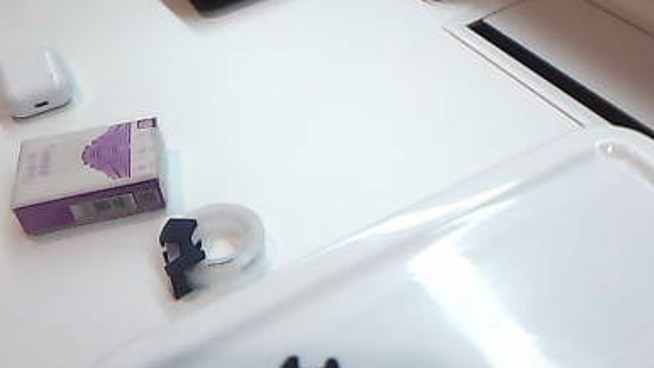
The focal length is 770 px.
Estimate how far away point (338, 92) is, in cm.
55.5
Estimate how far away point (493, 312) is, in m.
0.39
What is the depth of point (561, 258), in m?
0.41
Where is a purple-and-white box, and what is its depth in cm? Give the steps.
Pixel: (83, 177)
Edge pixels: (14, 190), (162, 162)
Size in pixels = √((162 − 14)² + (190 − 162)²) = 151 px
Real size ≈ 8.2 cm
Depth = focal length × real size ÷ size in pixels = 770 × 8.2 ÷ 151 = 41.8 cm
